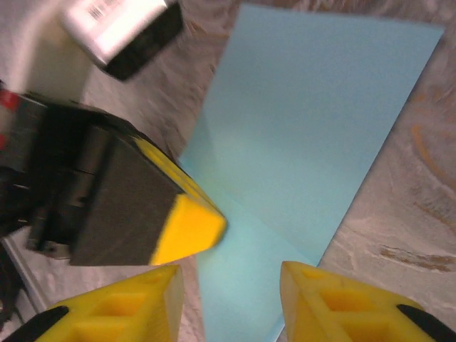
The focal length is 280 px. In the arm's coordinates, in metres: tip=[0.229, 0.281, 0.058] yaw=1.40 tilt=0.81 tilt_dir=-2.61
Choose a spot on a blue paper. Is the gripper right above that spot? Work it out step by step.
Blue paper: pixel (309, 92)
Going straight down, the gripper lands at: (286, 256)
Gap right in the picture ≈ 0.017 m
Gap up in the picture ≈ 0.076 m
Picture right, in the arm's axes = (cos(yaw), sin(yaw)) = (cos(1.40), sin(1.40)) = (0.170, 0.985)
Picture up, in the arm's axes = (-sin(yaw), cos(yaw)) = (-0.985, 0.170)
Move = gap right × picture right + gap up × picture up = 0.017 × (0.170, 0.985) + 0.076 × (-0.985, 0.170) = (-0.072, 0.030) m
New position = tip + move = (0.229, 0.281) + (-0.072, 0.030) = (0.157, 0.311) m
Length of the move = √((-0.072)² + 0.030²) = 0.078 m
Lined up (within 0.02 m)? 0.078 ≥ 0.02, so no
